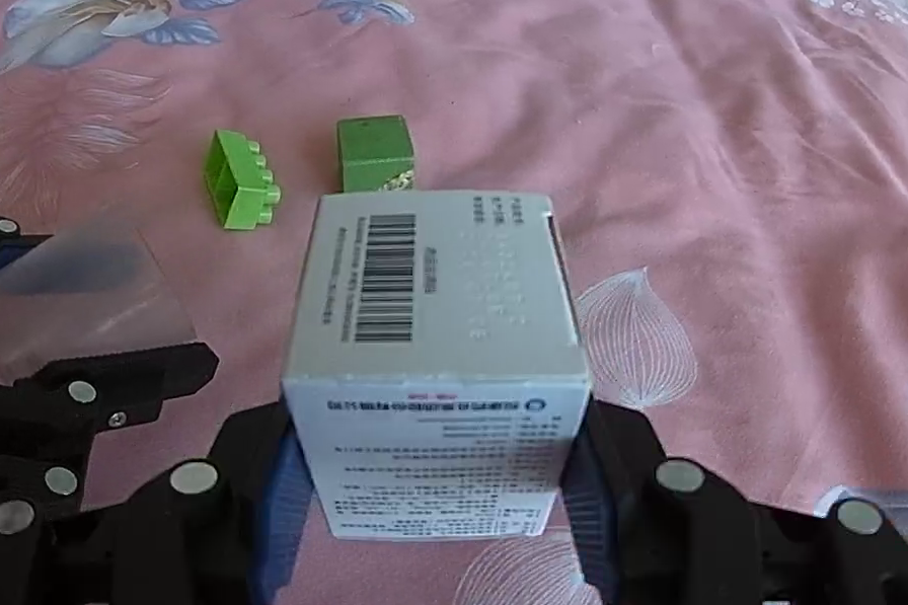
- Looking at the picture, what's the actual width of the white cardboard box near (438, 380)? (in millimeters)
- 41 millimeters
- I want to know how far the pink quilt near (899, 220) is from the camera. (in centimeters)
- 24.2 centimeters
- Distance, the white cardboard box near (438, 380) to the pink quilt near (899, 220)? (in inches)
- 11.0 inches
